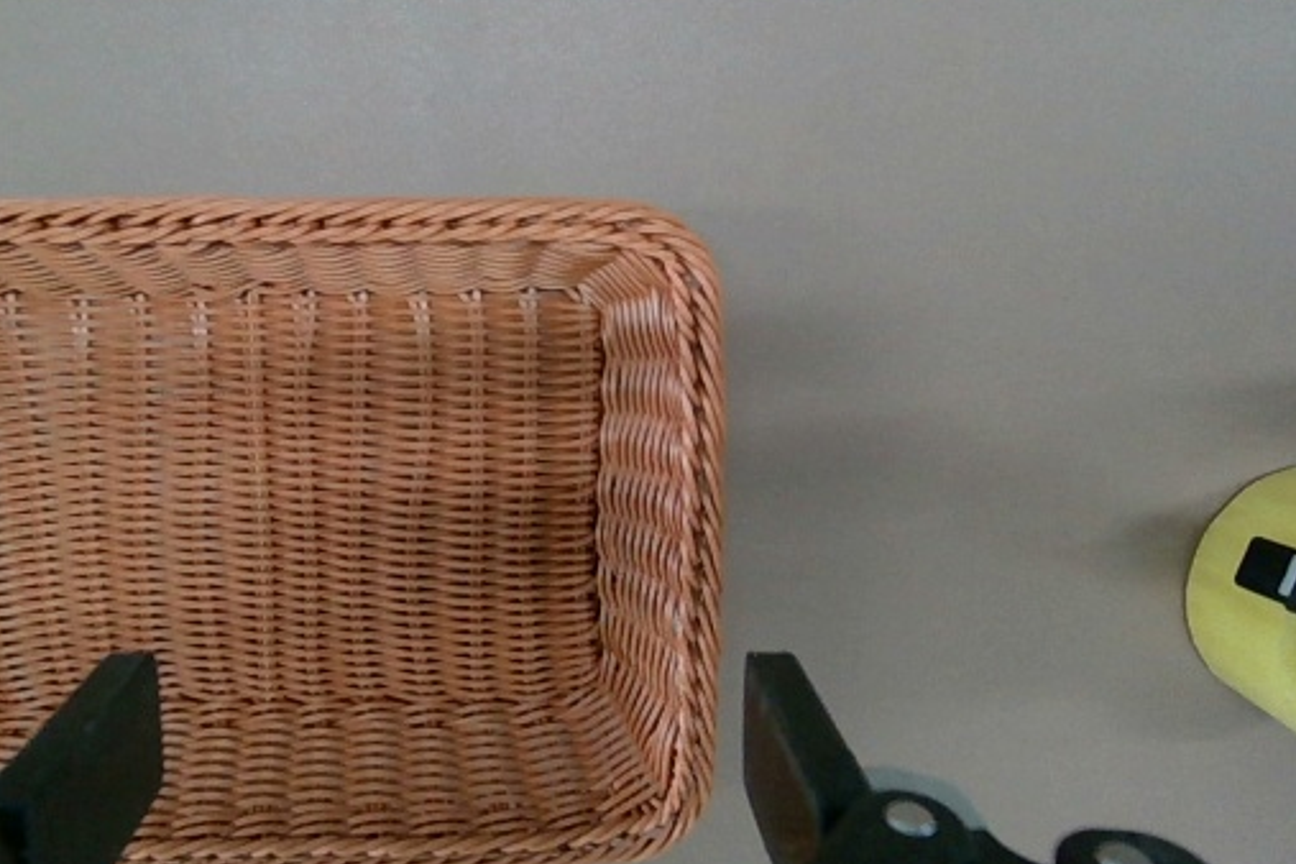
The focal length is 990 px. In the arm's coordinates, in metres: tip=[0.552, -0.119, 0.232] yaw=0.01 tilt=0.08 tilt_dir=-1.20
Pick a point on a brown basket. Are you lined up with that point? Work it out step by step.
Brown basket: at (369, 461)
Spot straight below the gripper: (473, 361)
Gap right in the image ≈ -0.042 m
Gap up in the image ≈ -0.040 m
Image right, in the arm's axes = (cos(yaw), sin(yaw)) = (cos(0.01), sin(0.01)) = (1.000, 0.010)
Image up, in the arm's axes = (-sin(yaw), cos(yaw)) = (-0.010, 1.000)
Move = gap right × image right + gap up × image up = -0.042 × (1.000, 0.010) + (-0.040) × (-0.010, 1.000) = (-0.042, -0.040) m
Goal = tip + move = (0.552, -0.119) + (-0.042, -0.040) = (0.510, -0.159) m
Length of the move = √((-0.042)² + (-0.040)²) = 0.058 m
Lined up (within 0.02 m)? 0.058 ≥ 0.02, so no
